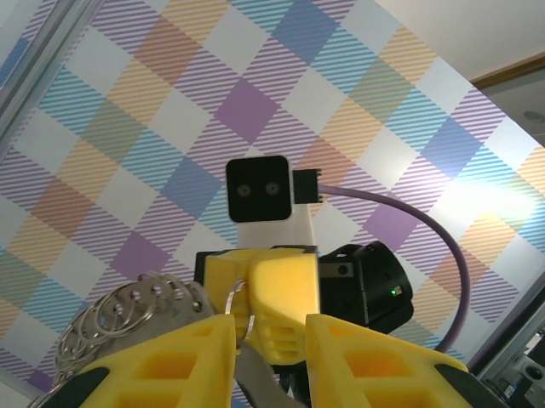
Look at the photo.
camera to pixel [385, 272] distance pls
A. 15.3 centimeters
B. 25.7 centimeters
B.
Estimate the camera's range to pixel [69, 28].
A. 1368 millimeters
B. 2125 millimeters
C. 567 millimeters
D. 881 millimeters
C.
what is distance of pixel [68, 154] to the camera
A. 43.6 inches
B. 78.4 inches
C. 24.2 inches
C.
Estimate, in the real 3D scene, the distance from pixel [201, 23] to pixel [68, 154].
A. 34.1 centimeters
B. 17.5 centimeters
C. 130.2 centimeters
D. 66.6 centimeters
A.
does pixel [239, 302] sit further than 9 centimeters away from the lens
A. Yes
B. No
A.
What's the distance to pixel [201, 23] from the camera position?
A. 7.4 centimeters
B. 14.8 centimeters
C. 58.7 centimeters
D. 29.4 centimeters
C.
